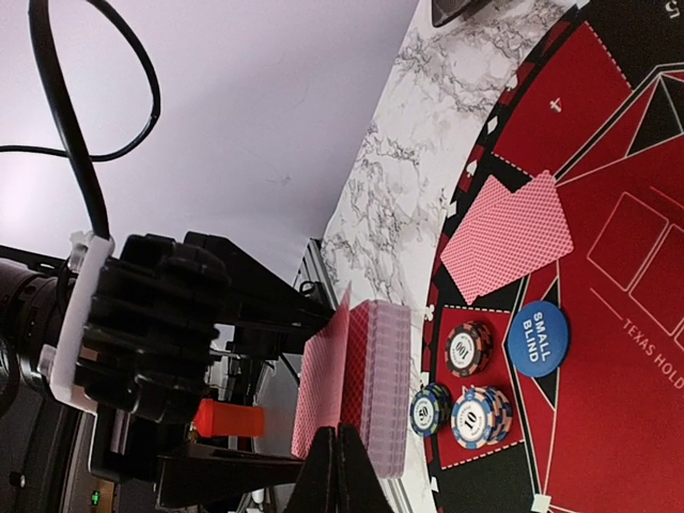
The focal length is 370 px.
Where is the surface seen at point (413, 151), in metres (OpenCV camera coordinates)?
(0.092, -0.118, 0.408)

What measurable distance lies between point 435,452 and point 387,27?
57.2cm

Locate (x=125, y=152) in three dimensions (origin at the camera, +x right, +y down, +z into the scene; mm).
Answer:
(-125, -61, 192)

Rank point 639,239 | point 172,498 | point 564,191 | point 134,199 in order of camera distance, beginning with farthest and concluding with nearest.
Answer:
point 134,199
point 564,191
point 639,239
point 172,498

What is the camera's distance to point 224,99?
20.97 inches

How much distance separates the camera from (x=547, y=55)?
22.5 cm

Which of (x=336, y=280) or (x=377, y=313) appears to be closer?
(x=377, y=313)

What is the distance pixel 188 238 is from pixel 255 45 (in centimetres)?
47.2

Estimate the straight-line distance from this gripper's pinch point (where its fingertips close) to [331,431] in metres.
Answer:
0.01

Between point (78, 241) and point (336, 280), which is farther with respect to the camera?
point (336, 280)

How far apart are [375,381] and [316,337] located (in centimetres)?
6.5

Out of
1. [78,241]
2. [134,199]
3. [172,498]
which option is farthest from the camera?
[134,199]

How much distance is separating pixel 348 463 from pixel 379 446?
1.52 inches

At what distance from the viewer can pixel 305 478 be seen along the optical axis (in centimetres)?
6.7

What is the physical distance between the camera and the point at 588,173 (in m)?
0.19

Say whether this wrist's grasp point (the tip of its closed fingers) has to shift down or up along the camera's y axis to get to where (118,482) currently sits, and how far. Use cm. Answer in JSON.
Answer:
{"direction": "down", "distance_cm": 3.1}

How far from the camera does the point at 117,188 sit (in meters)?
0.58

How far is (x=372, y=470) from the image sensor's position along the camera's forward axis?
2.72 inches

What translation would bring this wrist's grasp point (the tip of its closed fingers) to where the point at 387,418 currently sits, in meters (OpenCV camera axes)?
(0.016, 0.001, 0.017)

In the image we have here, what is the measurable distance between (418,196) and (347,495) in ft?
1.14

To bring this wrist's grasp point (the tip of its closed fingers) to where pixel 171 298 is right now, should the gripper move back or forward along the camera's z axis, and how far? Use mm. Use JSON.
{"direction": "back", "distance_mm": 33}

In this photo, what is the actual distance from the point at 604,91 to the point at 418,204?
22.4 cm

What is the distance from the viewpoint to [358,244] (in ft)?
1.63

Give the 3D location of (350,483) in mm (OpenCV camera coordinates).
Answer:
(3, 47, 65)

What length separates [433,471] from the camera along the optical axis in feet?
0.86

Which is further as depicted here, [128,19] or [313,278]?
[313,278]

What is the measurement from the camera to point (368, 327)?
0.12 m
